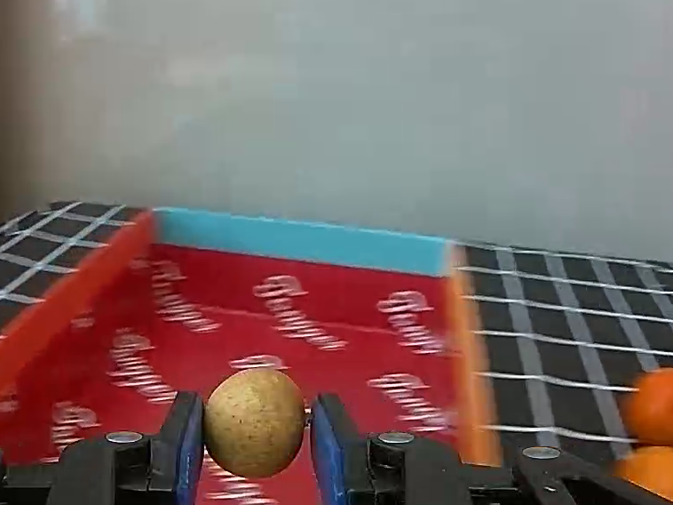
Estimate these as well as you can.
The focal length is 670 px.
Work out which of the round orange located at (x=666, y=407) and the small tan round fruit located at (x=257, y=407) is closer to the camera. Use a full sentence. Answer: Between the round orange located at (x=666, y=407) and the small tan round fruit located at (x=257, y=407), the lens is nearest to the small tan round fruit.
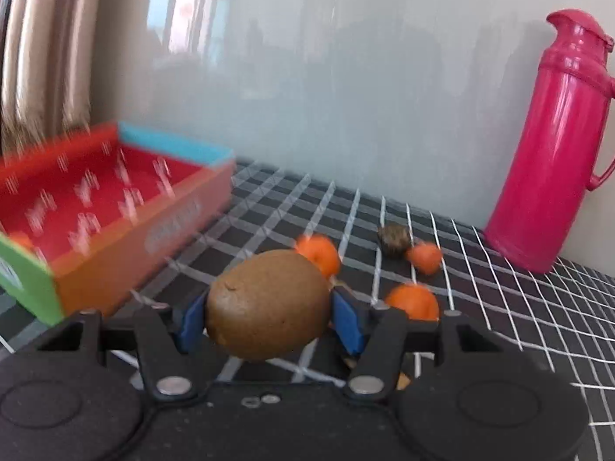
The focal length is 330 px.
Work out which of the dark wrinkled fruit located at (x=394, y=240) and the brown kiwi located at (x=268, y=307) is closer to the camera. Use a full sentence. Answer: Between the dark wrinkled fruit located at (x=394, y=240) and the brown kiwi located at (x=268, y=307), the lens is nearest to the brown kiwi.
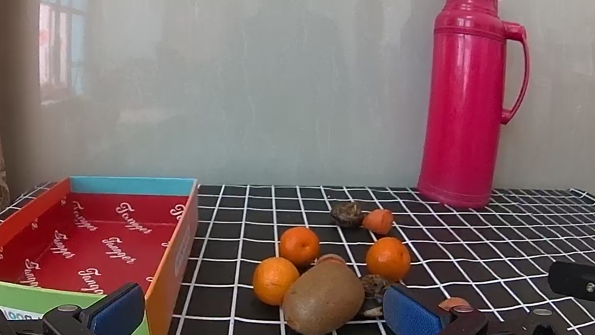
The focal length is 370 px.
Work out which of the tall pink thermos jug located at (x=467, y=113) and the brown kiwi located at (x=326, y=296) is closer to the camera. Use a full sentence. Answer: Between the tall pink thermos jug located at (x=467, y=113) and the brown kiwi located at (x=326, y=296), the lens is nearest to the brown kiwi.
